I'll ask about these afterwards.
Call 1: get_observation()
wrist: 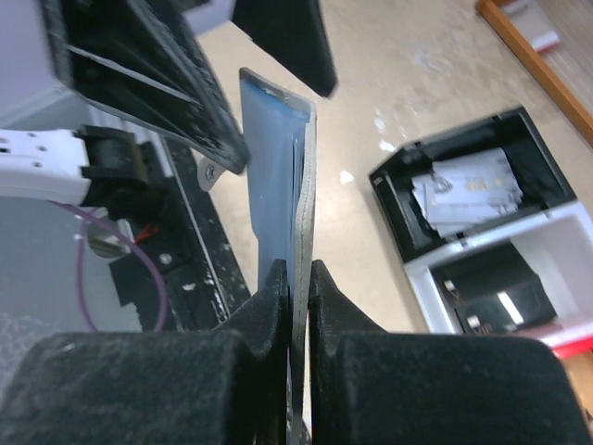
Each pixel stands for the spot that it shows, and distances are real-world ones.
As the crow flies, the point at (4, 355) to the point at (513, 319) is 0.650 m.
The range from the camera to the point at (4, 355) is 0.491 m.
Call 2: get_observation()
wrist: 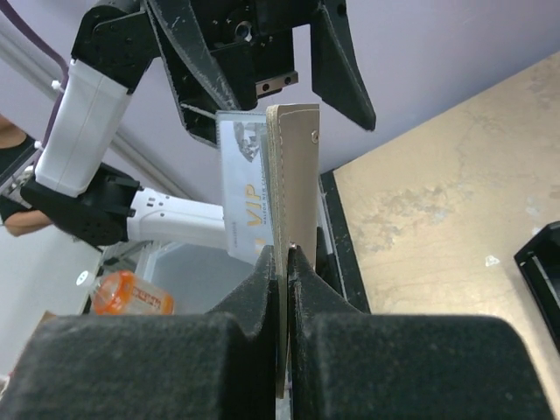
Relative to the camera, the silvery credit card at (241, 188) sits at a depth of 0.199 m.
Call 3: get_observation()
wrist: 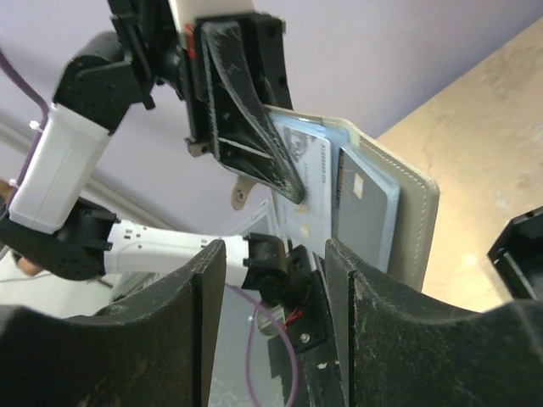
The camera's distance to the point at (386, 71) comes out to 0.647 m.
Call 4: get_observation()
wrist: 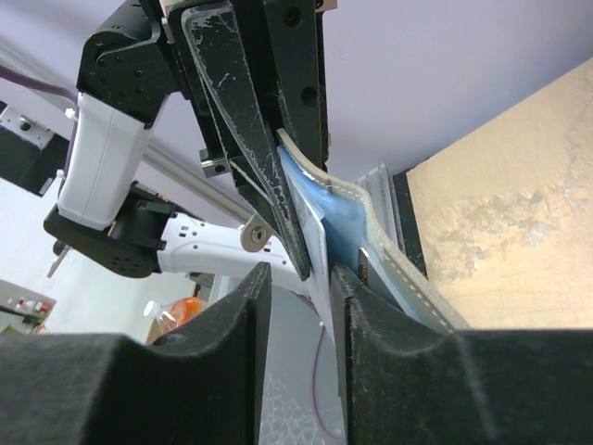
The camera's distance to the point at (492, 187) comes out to 0.519 m.
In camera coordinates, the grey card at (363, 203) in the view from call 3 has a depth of 0.179 m.
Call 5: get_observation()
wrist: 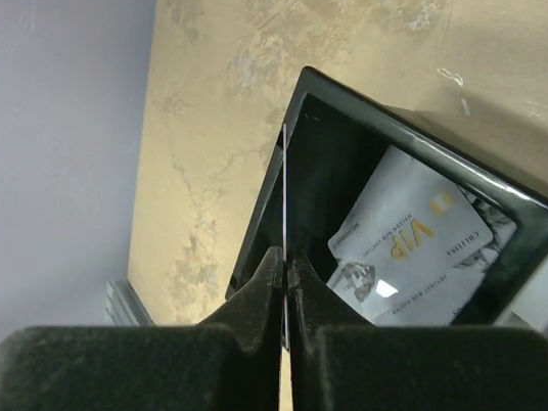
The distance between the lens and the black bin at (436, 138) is 0.131 m.
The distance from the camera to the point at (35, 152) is 0.522 m.
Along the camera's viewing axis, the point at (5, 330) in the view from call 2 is 2.236 m out.
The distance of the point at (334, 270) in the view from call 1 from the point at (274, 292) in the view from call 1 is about 0.359 m.
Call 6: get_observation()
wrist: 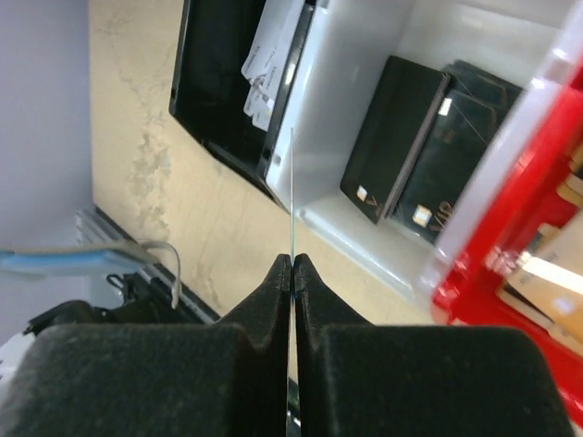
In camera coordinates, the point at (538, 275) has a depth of 0.197 m.
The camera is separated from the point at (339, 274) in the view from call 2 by 0.595 m.
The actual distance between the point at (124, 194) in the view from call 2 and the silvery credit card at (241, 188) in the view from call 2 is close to 0.329 m.
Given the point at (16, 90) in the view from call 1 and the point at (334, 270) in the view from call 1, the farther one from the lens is the point at (16, 90) in the view from call 1.
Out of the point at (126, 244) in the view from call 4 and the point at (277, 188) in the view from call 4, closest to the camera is the point at (277, 188) in the view from call 4.
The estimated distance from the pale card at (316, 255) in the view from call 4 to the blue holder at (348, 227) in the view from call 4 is 0.029 m.
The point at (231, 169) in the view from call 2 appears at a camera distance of 0.201 m.
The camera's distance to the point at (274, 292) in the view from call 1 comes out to 0.105 m.
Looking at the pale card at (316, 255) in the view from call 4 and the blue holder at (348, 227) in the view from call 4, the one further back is the pale card.
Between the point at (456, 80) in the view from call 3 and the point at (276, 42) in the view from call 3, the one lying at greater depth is the point at (456, 80) in the view from call 3.
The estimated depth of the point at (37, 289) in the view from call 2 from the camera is 2.450 m.
